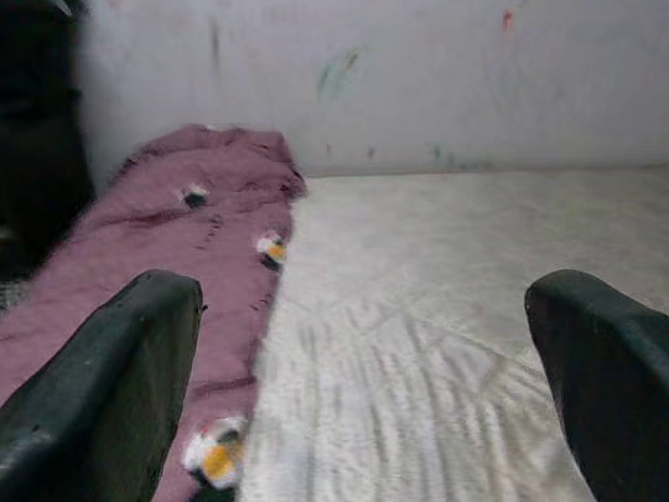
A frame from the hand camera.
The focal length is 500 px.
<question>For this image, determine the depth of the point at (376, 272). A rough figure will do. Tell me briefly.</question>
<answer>About 91 cm.</answer>
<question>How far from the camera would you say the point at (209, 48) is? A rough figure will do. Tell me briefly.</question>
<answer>Close to 124 cm.</answer>
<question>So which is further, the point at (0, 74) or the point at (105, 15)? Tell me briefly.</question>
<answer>The point at (105, 15) is further.</answer>
